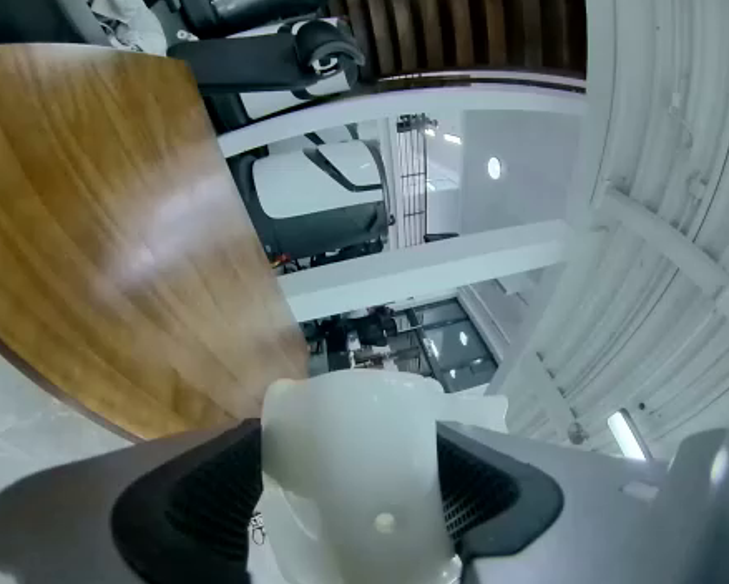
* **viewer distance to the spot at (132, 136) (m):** 0.22
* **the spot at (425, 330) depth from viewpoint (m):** 8.01
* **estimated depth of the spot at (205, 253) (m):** 0.39
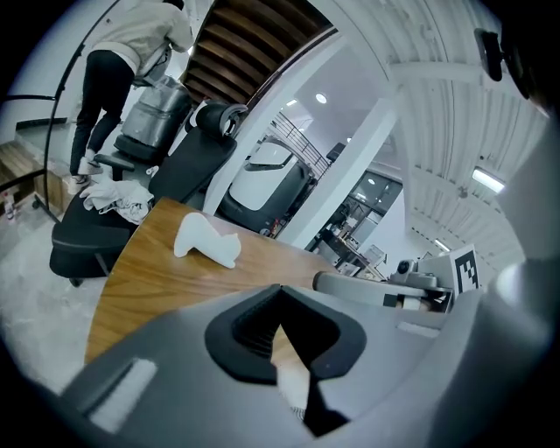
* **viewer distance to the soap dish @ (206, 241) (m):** 0.27
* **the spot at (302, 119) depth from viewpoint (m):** 5.84
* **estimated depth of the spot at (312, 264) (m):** 0.68
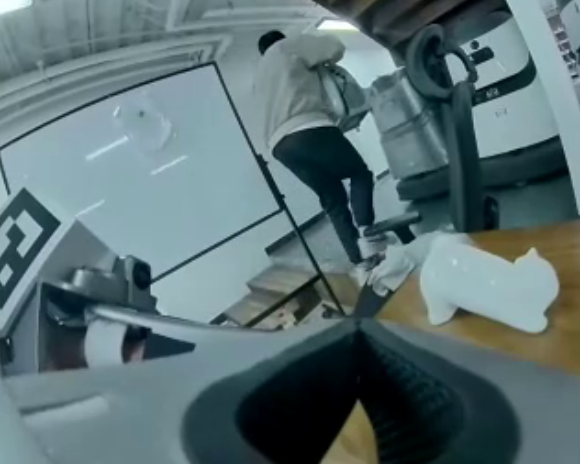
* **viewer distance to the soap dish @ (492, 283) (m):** 0.25
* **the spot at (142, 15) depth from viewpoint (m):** 2.14
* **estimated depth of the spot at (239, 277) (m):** 2.62
